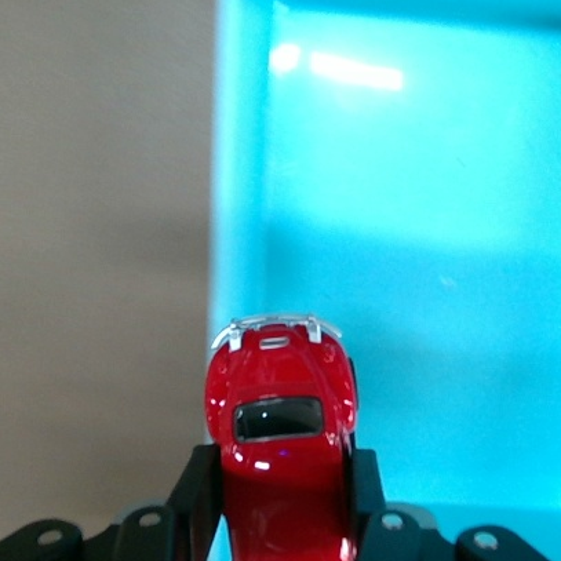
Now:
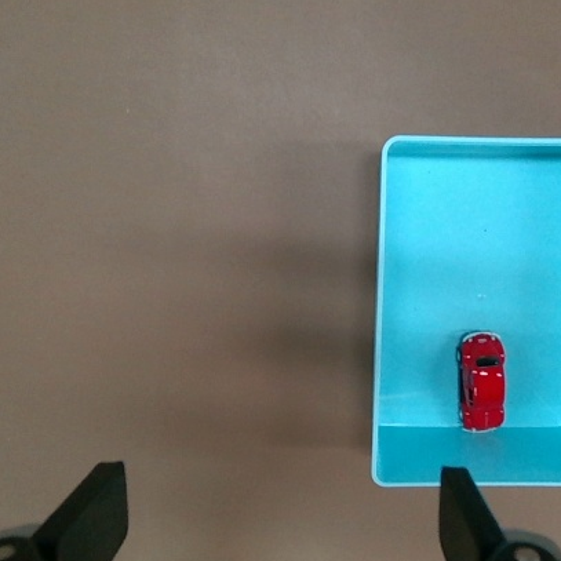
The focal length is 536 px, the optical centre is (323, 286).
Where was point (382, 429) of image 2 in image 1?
hidden
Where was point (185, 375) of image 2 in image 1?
out of view
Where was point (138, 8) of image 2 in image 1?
out of view
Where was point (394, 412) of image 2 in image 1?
hidden
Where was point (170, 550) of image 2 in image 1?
out of view
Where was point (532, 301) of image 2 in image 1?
[530, 298]
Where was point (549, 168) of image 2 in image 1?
out of view
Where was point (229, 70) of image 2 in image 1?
out of view
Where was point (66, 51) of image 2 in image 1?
out of view
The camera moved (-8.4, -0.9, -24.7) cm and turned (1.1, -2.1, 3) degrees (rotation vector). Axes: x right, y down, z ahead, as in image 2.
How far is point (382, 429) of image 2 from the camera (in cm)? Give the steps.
Match in image 1: hidden, so can't triangulate
Estimated depth ≈ 58.9 cm
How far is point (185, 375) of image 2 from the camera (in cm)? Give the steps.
Match in image 1: out of view, so can't triangulate
Estimated depth ≈ 58.1 cm
